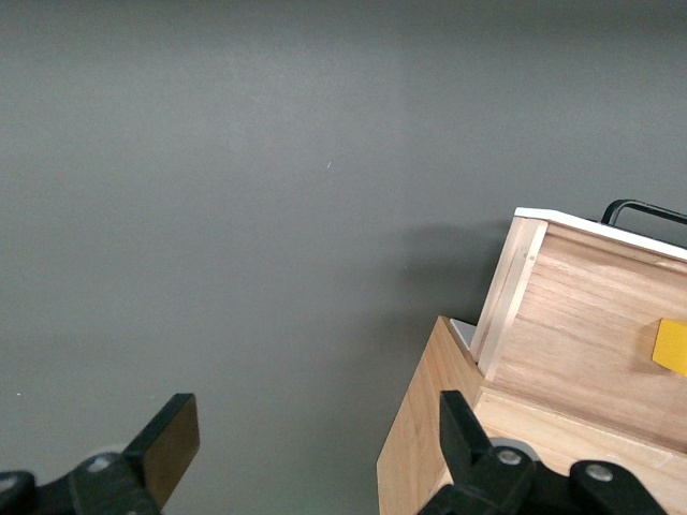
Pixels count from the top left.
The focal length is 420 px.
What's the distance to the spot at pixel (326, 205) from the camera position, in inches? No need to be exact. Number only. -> 22
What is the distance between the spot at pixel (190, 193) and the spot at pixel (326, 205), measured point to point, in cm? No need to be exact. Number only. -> 18
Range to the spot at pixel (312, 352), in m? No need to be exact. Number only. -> 0.60
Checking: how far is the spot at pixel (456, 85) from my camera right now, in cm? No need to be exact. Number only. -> 52
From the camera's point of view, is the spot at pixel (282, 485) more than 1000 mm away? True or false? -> false
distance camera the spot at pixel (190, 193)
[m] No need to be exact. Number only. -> 0.55
